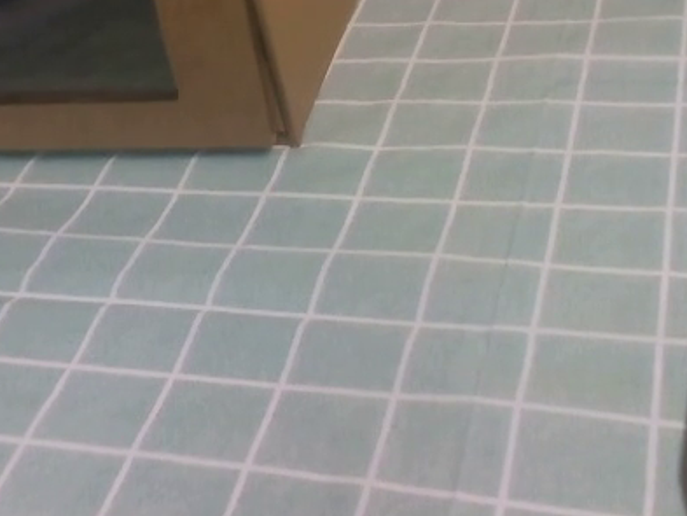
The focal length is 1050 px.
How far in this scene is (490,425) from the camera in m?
0.39

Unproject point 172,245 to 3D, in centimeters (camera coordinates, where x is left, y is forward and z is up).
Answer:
(8.2, 50.7, 0.6)

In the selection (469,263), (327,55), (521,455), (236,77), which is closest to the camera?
(521,455)

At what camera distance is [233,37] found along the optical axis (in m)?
0.51

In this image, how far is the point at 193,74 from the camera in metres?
0.53

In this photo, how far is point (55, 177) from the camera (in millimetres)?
568

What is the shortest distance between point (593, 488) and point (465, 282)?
0.12 metres

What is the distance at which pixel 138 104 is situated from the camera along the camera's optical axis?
544 millimetres

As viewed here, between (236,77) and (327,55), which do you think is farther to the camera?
(327,55)

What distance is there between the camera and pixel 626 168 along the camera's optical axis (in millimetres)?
489

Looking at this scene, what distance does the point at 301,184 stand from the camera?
1.726 ft

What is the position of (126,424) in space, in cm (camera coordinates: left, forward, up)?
(8.7, 42.9, -6.6)

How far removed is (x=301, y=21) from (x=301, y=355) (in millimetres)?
198

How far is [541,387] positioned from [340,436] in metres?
0.08

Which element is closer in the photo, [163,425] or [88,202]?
[163,425]

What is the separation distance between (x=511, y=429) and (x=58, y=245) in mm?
251

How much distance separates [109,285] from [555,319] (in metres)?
0.21

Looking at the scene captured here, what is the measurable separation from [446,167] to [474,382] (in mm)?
139

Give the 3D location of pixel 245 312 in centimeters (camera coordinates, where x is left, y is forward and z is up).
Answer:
(4.3, 46.5, -2.4)

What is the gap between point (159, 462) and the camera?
41.1 cm

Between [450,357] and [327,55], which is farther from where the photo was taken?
[327,55]

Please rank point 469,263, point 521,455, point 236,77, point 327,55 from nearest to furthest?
point 521,455
point 469,263
point 236,77
point 327,55

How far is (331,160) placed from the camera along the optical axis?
0.54 m
